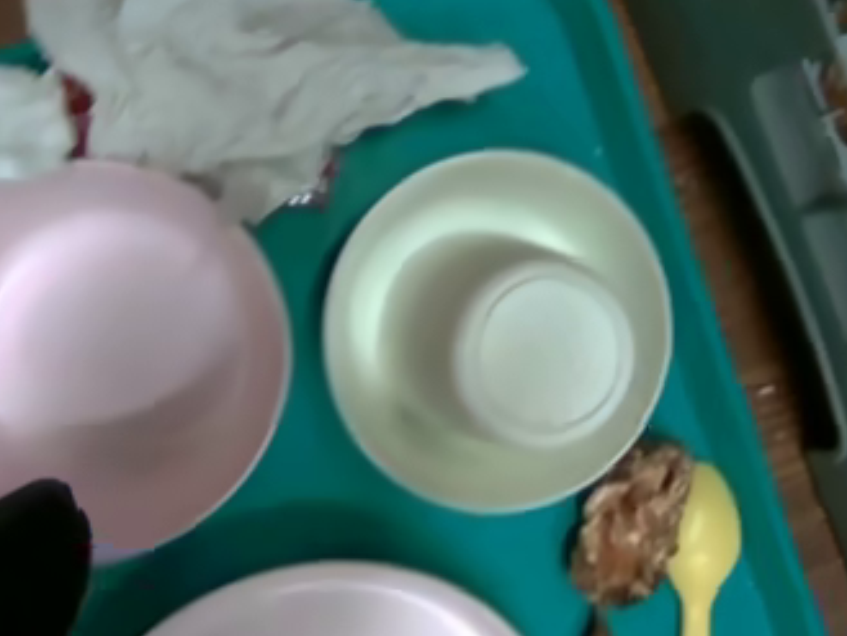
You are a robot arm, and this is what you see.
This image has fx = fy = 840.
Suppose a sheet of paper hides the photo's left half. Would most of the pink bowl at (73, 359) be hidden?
yes

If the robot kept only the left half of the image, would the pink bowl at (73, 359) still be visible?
yes

